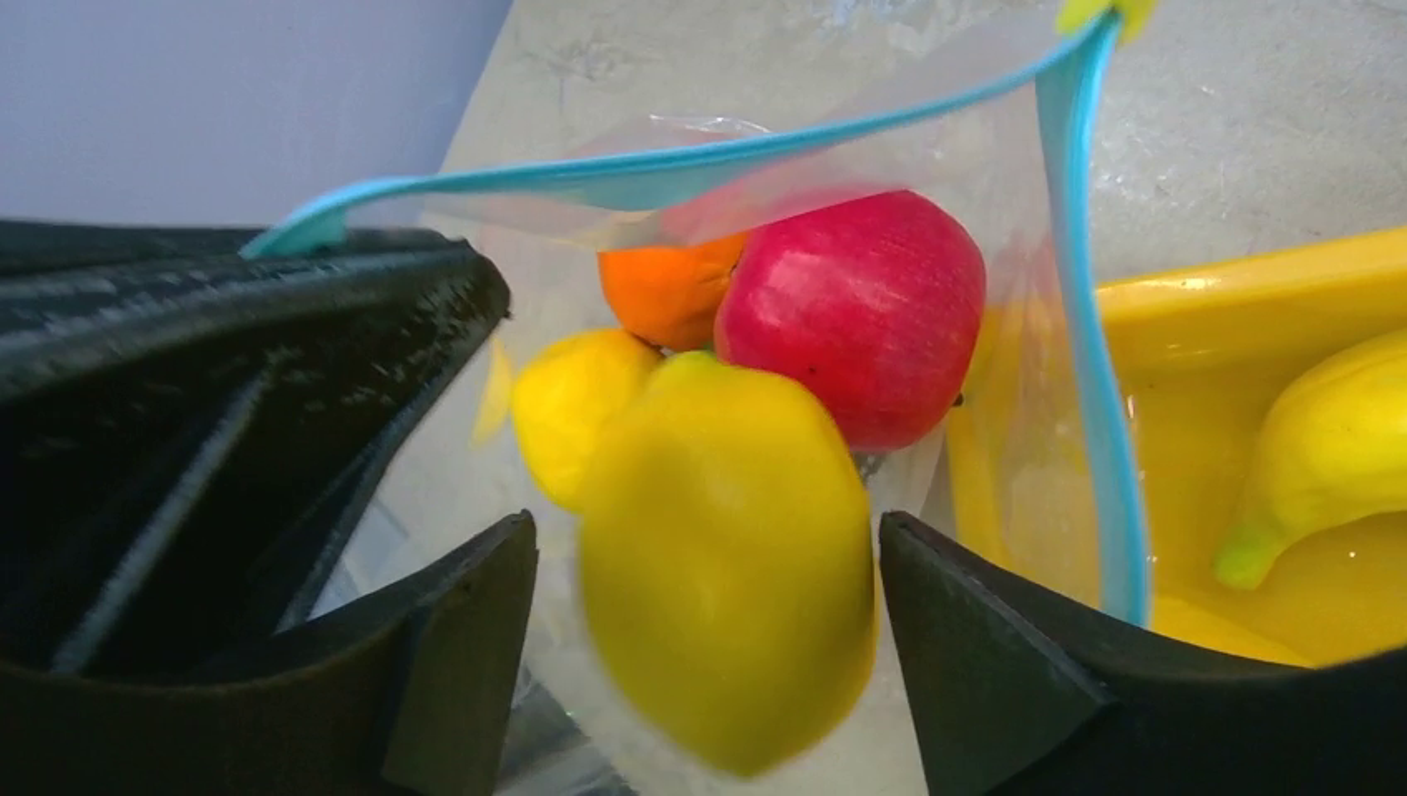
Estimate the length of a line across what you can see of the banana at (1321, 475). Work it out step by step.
True size: about 3.4 cm
Edges: (1280, 394), (1346, 522)
Size in the image = sqrt((1346 - 1280)^2 + (522 - 394)^2) = 144 px
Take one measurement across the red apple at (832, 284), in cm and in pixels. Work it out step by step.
True size: about 6.6 cm
Edges: (755, 231), (964, 375)
Size in the image = sqrt((964 - 755)^2 + (375 - 231)^2) = 254 px
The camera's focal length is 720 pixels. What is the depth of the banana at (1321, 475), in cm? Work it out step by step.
Depth = focal length * true size / size in the image = 720 * 3.4 / 144 = 17.0 cm
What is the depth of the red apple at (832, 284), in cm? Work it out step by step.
Depth = focal length * true size / size in the image = 720 * 6.6 / 254 = 18.7 cm
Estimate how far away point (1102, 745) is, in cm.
6.5
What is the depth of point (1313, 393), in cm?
17.4
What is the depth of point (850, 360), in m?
0.178
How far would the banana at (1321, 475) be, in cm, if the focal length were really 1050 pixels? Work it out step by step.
Depth = focal length * true size / size in the image = 1050 * 3.4 / 144 = 24.8 cm
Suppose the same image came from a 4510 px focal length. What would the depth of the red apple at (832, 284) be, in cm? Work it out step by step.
Depth = focal length * true size / size in the image = 4510 * 6.6 / 254 = 117.2 cm
